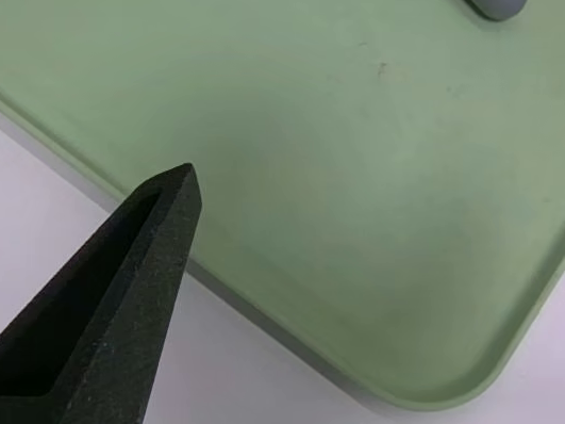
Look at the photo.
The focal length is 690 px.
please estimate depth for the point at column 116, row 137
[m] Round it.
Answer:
Roughly 0.28 meters
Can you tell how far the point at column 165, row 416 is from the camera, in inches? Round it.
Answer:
Roughly 10 inches
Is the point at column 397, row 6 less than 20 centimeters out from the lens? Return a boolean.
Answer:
False
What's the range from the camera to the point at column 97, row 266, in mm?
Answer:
Roughly 99 millimeters
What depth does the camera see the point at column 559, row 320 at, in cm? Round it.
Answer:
Roughly 26 centimeters
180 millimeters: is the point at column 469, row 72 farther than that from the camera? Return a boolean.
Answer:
True
